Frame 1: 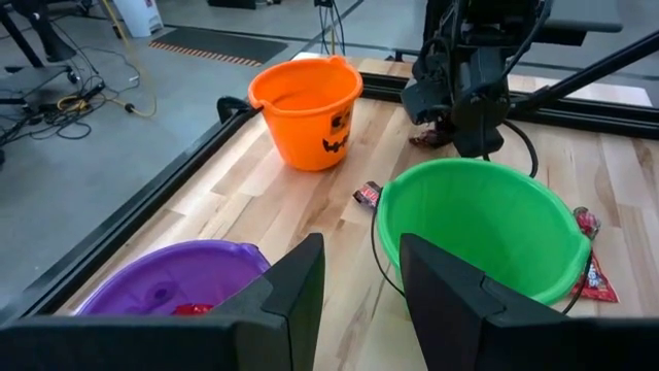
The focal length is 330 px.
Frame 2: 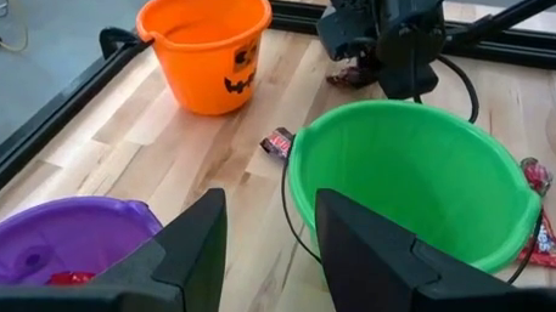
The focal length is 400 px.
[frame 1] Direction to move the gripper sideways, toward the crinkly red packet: right.
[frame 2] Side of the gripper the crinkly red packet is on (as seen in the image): right
